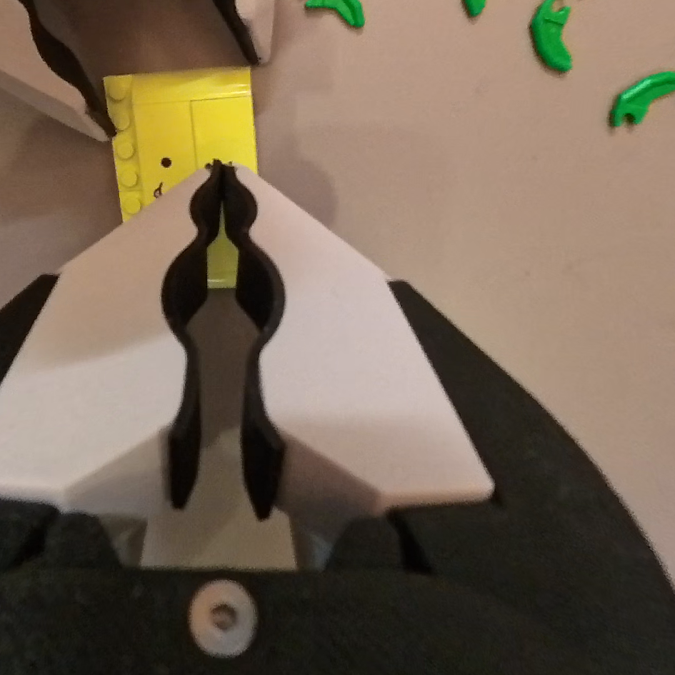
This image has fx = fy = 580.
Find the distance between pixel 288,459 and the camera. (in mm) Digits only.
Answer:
75
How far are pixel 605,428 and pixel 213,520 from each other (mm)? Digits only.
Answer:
128
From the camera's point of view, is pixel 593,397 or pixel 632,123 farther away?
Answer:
pixel 593,397
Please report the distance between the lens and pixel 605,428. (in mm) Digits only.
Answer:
203
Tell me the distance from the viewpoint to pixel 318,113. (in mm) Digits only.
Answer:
152
